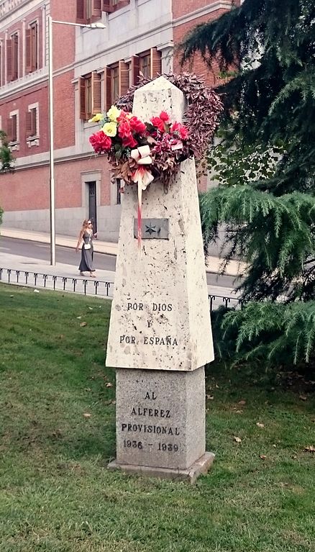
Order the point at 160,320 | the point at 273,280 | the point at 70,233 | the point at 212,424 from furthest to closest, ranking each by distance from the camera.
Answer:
1. the point at 70,233
2. the point at 273,280
3. the point at 212,424
4. the point at 160,320

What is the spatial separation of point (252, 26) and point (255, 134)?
3.87ft

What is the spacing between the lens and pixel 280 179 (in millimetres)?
7582

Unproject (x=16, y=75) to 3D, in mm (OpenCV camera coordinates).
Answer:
(-8428, -12028, 42500)

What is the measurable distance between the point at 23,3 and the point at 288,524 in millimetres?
41310

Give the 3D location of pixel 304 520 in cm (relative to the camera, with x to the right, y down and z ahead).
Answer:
(88, 147, 426)

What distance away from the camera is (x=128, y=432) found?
200 inches

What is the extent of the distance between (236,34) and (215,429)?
14.9 ft

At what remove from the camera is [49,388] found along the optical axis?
704cm

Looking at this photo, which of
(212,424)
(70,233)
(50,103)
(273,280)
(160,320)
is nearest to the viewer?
(160,320)

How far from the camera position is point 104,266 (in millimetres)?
25250

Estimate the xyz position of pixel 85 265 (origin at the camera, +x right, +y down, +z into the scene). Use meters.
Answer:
(-2.19, -0.33, 21.69)

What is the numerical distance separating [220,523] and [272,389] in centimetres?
320

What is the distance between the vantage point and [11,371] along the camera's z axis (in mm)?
7516

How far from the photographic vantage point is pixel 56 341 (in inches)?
357

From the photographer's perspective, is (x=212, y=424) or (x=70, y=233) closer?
(x=212, y=424)

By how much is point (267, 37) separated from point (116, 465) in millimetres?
4727

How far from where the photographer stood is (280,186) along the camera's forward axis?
7660 mm

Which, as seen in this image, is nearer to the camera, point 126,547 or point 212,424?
point 126,547

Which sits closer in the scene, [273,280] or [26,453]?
[26,453]

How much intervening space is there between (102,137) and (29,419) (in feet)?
8.73

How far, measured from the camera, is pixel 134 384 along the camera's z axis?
16.6 feet

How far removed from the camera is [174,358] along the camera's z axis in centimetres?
489
